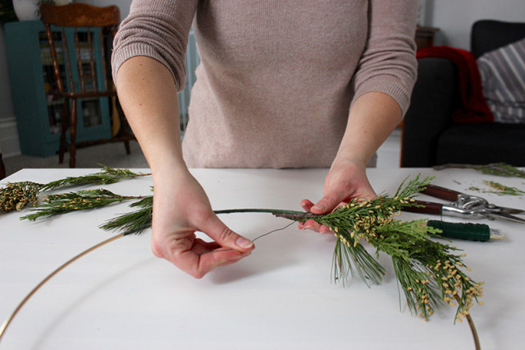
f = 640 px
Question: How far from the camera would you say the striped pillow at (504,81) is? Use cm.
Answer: 280.6 centimeters.

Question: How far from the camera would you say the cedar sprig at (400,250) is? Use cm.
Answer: 80.5 centimeters.

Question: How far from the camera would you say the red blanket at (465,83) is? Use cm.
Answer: 273.5 centimeters.

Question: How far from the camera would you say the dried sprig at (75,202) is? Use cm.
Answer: 106.1 centimeters.

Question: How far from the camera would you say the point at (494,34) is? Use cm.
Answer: 295.0 centimeters.

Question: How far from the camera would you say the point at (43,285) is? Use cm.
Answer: 85.0 centimeters.

